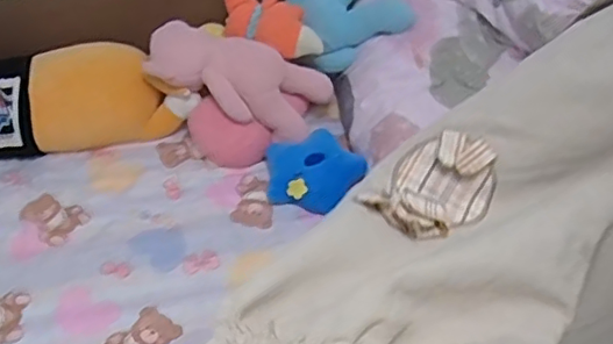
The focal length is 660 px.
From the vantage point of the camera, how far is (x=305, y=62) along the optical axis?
4.422ft

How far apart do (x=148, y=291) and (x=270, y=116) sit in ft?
1.327

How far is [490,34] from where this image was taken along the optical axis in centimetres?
130.5

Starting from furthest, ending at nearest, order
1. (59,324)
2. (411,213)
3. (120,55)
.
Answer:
1. (120,55)
2. (59,324)
3. (411,213)

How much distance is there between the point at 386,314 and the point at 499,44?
113.5 cm

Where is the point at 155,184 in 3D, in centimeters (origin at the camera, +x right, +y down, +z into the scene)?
(-28.0, 2.2, 119.4)

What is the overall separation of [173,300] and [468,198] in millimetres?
731

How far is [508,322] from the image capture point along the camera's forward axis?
1.024 ft

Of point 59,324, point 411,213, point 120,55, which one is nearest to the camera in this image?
point 411,213

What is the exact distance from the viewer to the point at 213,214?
44.97 inches

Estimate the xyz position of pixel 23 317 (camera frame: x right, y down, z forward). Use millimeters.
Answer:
(-461, 238, 1025)

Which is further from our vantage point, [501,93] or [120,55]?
[120,55]

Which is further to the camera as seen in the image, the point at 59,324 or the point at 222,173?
the point at 222,173

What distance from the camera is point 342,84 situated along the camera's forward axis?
1353 mm

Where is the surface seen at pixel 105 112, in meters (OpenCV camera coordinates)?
(-0.386, -0.115, 1.235)

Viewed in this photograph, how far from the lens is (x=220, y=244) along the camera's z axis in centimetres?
111.2

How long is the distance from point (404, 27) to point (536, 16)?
23.6cm

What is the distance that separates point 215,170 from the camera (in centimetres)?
123.6

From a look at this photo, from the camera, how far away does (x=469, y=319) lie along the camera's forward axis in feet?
0.980

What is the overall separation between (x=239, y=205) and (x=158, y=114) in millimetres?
255

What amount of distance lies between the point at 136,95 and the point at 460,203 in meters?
0.946

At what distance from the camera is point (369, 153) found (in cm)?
122.8

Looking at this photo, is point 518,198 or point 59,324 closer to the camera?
point 518,198
